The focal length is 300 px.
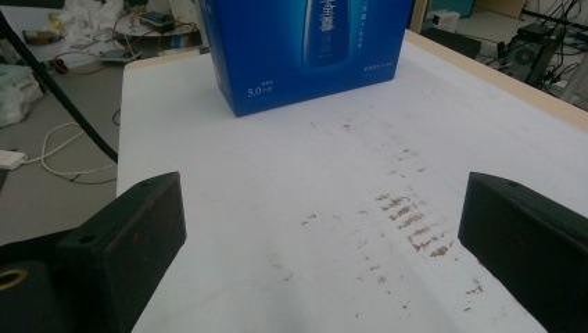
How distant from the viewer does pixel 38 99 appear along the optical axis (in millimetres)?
2150

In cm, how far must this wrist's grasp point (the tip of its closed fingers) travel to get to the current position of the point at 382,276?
8.1

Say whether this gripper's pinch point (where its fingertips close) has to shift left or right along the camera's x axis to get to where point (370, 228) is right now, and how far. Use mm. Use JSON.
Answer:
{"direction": "right", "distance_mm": 38}

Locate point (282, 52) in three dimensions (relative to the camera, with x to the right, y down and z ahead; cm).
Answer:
(-1.0, -9.8, 25.7)

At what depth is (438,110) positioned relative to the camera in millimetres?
273

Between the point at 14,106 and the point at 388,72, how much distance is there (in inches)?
100.15

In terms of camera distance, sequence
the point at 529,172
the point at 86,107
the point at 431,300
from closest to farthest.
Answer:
1. the point at 431,300
2. the point at 529,172
3. the point at 86,107

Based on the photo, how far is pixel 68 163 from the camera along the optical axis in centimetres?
152.5

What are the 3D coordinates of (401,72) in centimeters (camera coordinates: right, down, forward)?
(11.9, -10.3, 33.3)

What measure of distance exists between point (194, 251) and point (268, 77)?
16.1cm

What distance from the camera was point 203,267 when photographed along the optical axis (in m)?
0.173

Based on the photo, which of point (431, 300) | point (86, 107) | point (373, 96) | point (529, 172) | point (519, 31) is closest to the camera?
point (431, 300)

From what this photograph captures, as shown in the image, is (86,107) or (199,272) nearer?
(199,272)

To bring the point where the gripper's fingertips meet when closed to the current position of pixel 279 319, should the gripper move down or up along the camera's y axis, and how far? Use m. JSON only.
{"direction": "down", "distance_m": 0.070}

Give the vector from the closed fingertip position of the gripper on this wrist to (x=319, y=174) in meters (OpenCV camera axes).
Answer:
(0.010, -0.001, 0.109)

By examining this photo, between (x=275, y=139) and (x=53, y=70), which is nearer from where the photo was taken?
(x=275, y=139)

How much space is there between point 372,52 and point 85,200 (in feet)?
4.787

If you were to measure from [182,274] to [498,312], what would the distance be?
16.5 cm

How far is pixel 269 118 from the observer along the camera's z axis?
0.282m

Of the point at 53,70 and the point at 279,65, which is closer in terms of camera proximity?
the point at 279,65

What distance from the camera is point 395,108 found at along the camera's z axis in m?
0.278

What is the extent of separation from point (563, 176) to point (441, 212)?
99 mm

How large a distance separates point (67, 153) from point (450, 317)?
193.0 centimetres

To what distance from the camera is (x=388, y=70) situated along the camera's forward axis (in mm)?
311

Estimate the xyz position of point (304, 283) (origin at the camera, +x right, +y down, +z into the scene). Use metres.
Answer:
(0.006, 0.063, 0.162)

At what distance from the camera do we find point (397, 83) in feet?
1.032

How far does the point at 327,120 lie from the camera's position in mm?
272
